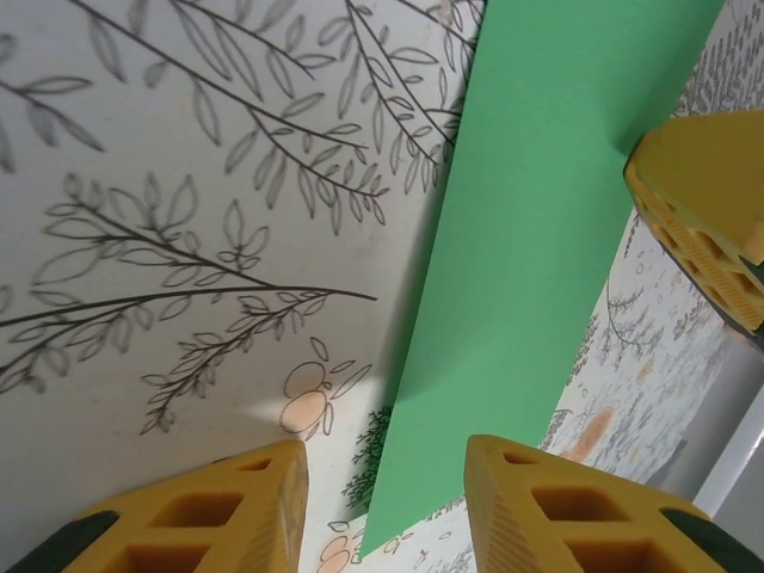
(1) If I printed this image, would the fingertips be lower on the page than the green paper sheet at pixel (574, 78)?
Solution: Yes.
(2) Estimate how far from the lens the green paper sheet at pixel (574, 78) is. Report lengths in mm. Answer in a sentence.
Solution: The green paper sheet sits about 100 mm away.
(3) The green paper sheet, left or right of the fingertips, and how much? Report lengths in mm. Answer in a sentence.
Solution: My estimate is 40 mm to the right.
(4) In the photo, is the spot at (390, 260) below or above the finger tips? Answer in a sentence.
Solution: In the photo, the spot at (390, 260) is above the finger tips.
